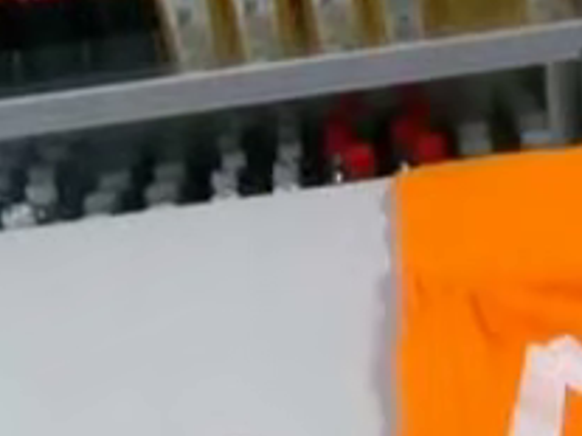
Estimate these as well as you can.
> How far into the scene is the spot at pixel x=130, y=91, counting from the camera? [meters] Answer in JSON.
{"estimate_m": 0.949}
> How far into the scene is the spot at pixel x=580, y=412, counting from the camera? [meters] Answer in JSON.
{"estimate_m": 0.268}
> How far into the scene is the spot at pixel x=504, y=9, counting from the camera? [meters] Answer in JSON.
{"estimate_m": 0.943}
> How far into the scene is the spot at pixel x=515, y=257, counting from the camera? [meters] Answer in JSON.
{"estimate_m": 0.347}
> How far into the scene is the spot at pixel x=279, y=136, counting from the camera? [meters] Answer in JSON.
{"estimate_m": 1.184}
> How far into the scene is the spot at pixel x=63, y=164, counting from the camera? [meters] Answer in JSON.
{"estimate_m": 1.187}
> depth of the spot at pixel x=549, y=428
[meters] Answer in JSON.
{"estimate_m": 0.263}
